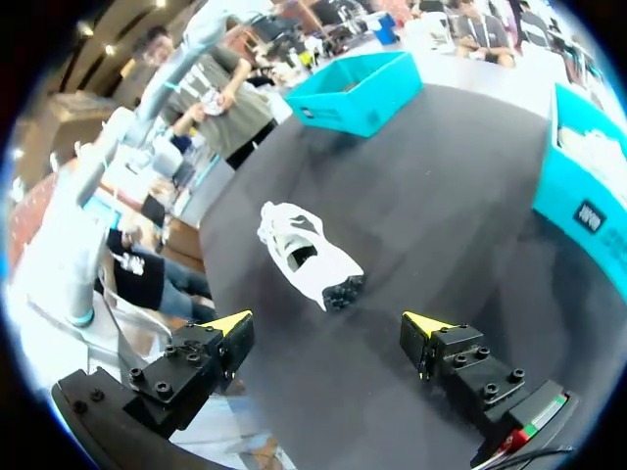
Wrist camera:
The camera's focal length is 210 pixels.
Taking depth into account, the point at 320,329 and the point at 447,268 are 9 inches apart.
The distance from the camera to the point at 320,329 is 13 inches.
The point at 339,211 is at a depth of 17 inches.
